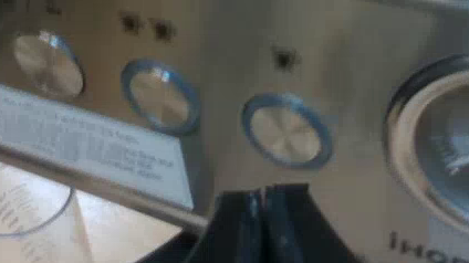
**Question:** The round button — how wide is it in reality? Give it in cm. Return JSON.
**Answer:** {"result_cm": 2.0}

**Question:** What's the camera's distance to the round button? Give it in cm. Return JSON.
**Answer:** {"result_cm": 13.9}

